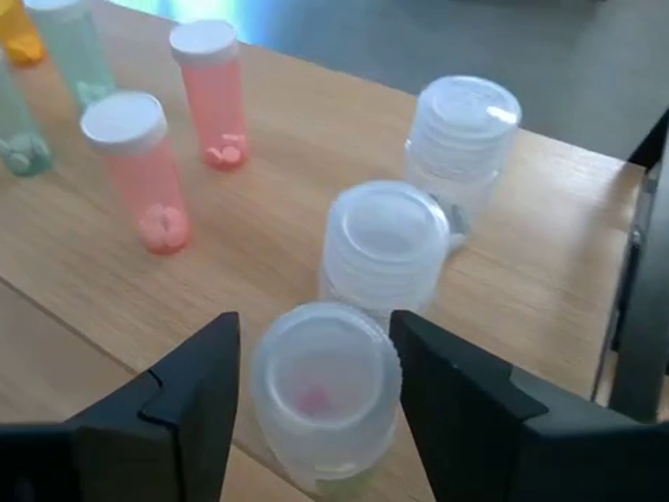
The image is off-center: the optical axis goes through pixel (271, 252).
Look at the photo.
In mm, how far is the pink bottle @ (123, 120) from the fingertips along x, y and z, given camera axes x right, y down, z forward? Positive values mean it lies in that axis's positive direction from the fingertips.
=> (-61, -61, 36)
